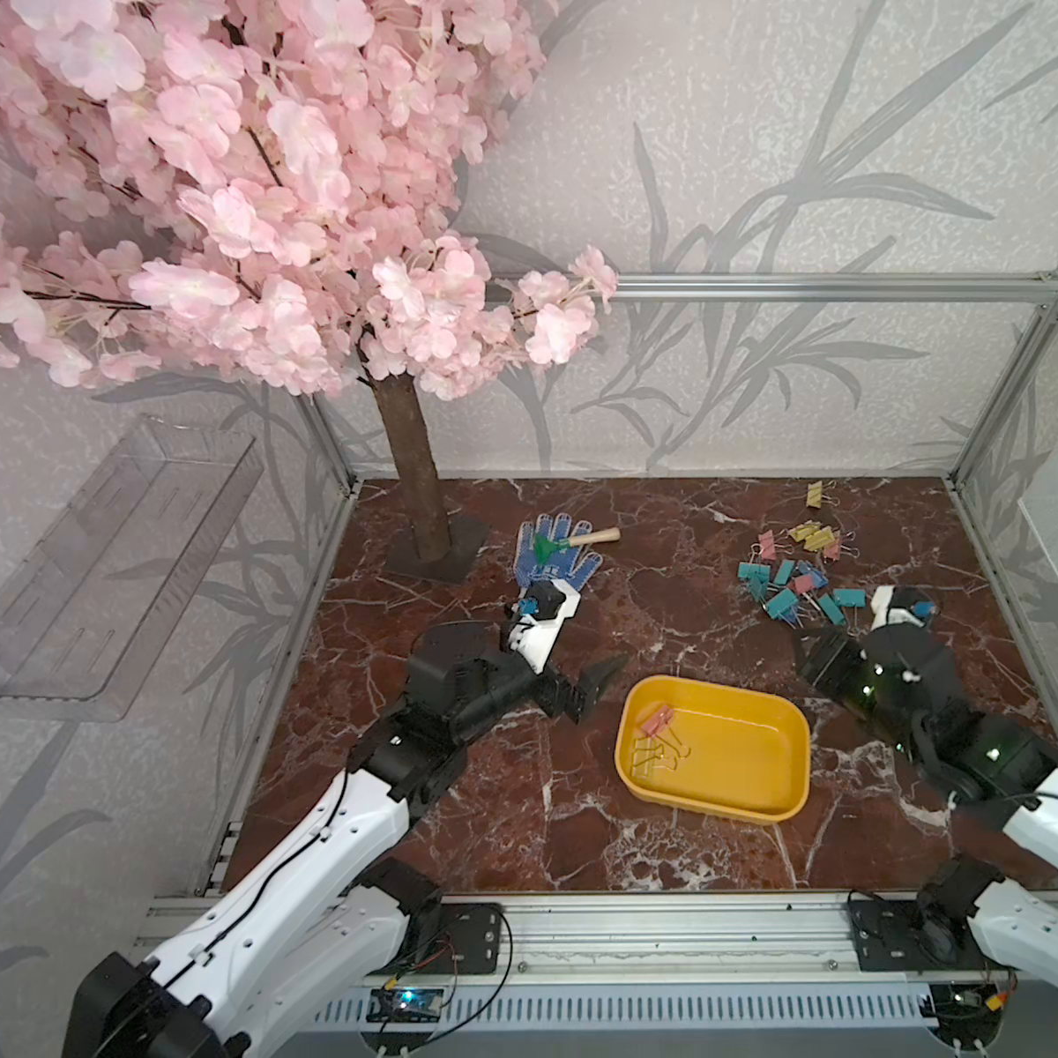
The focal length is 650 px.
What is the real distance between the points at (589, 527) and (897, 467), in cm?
62.2
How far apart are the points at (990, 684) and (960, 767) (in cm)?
51.2
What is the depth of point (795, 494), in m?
1.208
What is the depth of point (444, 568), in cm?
109.9
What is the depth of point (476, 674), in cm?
58.4
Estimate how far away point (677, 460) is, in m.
1.253
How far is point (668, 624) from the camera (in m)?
1.030
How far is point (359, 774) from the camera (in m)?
0.542
